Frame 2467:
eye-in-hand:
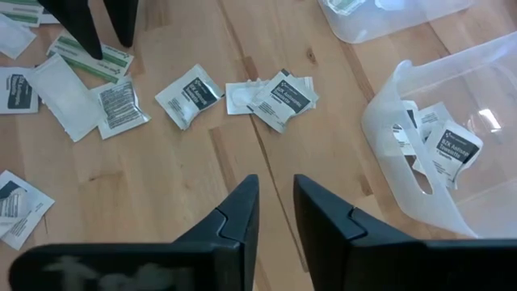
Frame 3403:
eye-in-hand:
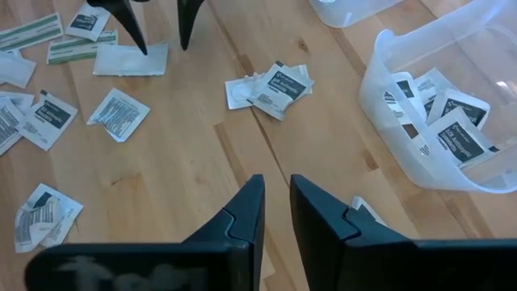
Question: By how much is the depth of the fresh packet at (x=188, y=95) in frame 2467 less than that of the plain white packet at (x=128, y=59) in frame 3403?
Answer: 0.042m

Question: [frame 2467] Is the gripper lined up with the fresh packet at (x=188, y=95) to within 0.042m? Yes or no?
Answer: no

